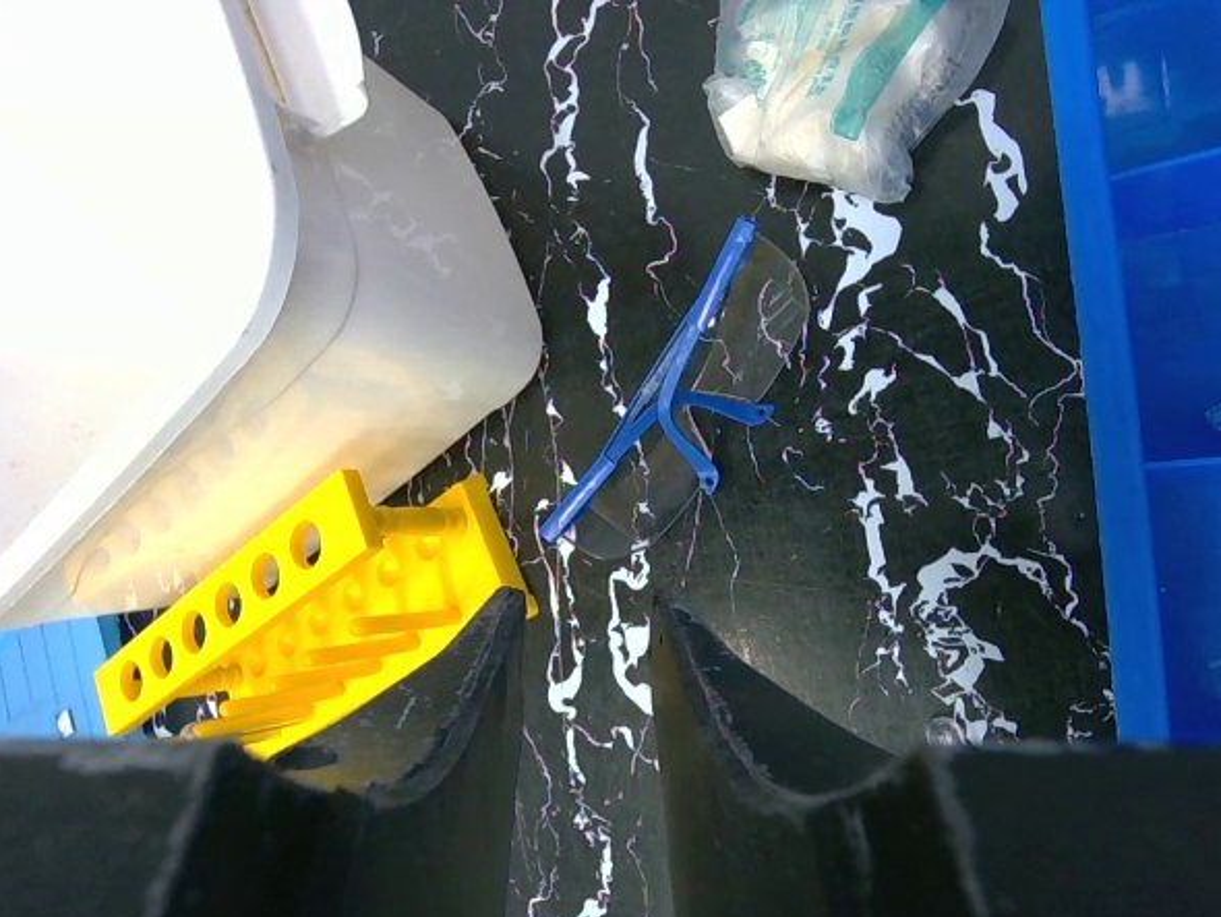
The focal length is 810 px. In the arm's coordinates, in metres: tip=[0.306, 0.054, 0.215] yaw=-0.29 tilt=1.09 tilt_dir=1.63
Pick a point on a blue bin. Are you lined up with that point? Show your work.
Blue bin: at (1151, 73)
Where the gripper would land, going straight down: (875, 603)
Error right in the picture ≈ 0.104 m
Error up in the picture ≈ 0.176 m
Picture right, in the arm's axes = (cos(yaw), sin(yaw)) = (cos(-0.29), sin(-0.29)) = (0.958, -0.286)
Picture up, in the arm's axes = (-sin(yaw), cos(yaw)) = (0.286, 0.958)
Move = error right × picture right + error up × picture up = 0.104 × (0.958, -0.286) + 0.176 × (0.286, 0.958) = (0.150, 0.139) m
New position = tip + move = (0.306, 0.054) + (0.150, 0.139) = (0.456, 0.193) m
Distance to move = √(0.150² + 0.139²) = 0.205 m
Lined up (within 0.02 m)? 0.205 ≥ 0.02, so no
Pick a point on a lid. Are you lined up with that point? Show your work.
Lid: at (116, 197)
Where the gripper would land, going straight down: (875, 603)
Error right in the picture ≈ -0.358 m
Error up in the picture ≈ 0.220 m
Picture right, in the arm's axes = (cos(yaw), sin(yaw)) = (cos(-0.29), sin(-0.29)) = (0.958, -0.286)
Picture up, in the arm's axes = (-sin(yaw), cos(yaw)) = (0.286, 0.958)
Move = error right × picture right + error up × picture up = -0.358 × (0.958, -0.286) + 0.220 × (0.286, 0.958) = (-0.280, 0.313) m
New position = tip + move = (0.306, 0.054) + (-0.280, 0.313) = (0.026, 0.367) m
Distance to move = √((-0.280)² + 0.313²) = 0.420 m
Lined up (within 0.02 m)? 0.420 ≥ 0.02, so no
